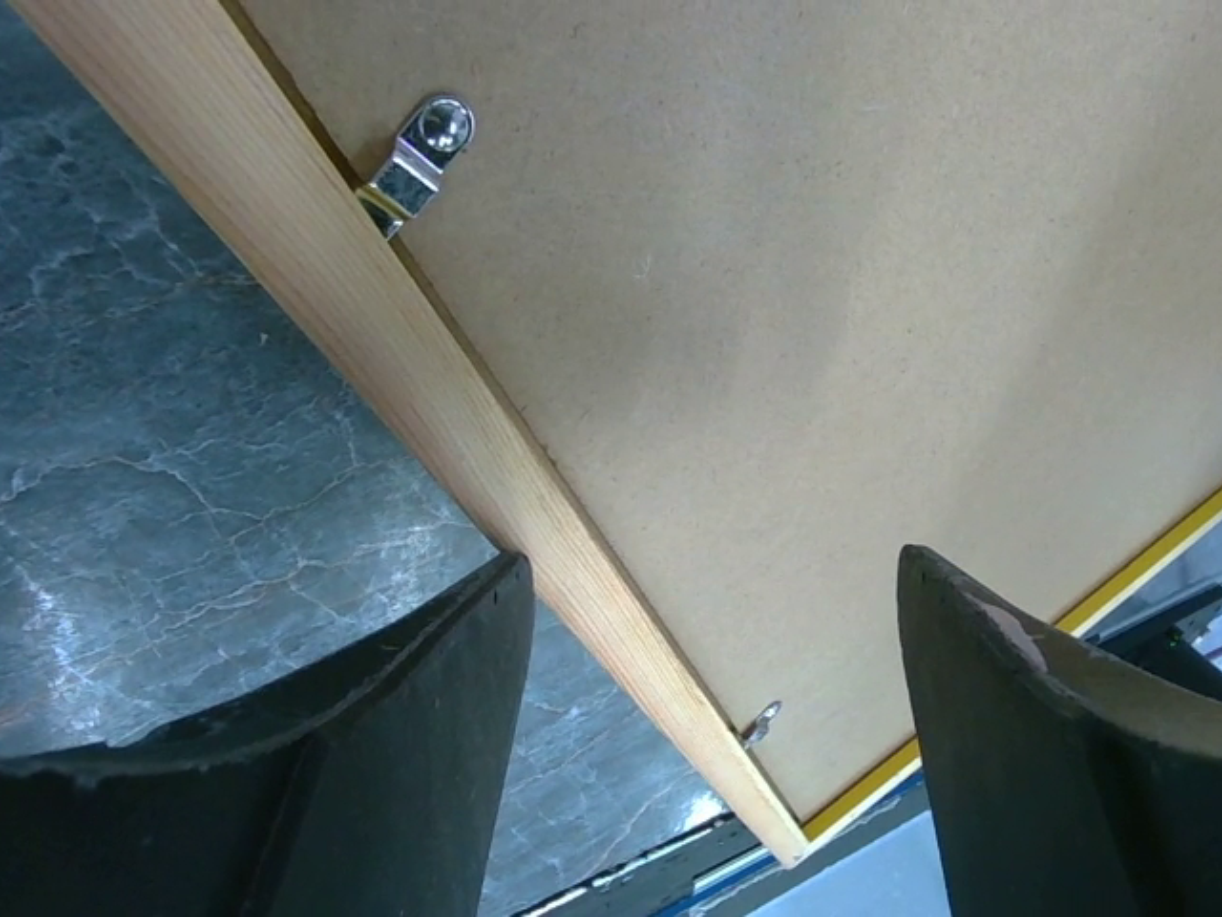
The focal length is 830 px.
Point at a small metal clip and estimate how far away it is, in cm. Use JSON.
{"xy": [436, 134], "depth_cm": 11.1}
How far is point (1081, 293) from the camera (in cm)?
22.2
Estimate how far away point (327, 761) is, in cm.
7.0
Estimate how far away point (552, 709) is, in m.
0.221
